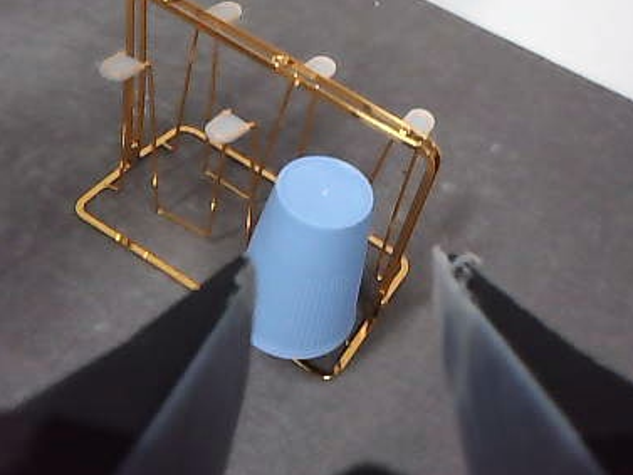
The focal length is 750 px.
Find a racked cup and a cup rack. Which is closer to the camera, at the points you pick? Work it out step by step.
Racked cup: pixel (308, 257), depth ≈ 41.0 cm
Cup rack: pixel (172, 167), depth ≈ 59.9 cm
Compare the depths: 41.0 < 59.9
Closer to the camera: racked cup
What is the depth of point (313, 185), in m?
0.416
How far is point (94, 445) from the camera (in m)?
0.064
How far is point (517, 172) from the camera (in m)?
0.694
